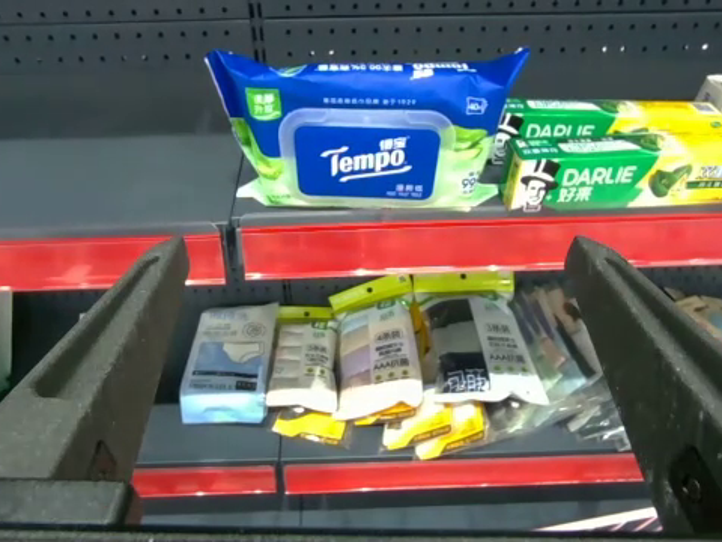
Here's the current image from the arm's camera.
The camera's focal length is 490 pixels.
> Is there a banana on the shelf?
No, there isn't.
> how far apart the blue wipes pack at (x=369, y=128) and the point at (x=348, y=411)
approx. 18.6 inches
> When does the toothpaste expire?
I can't tell the expiry date from this photo.
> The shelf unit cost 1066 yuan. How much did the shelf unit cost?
1066 yuan.
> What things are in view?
A blue Tempo wipes pack, green and yellow Darlie boxes, several small plastic packets, a light blue pack, dark shelves with red edges, and two dark gripper fingers.
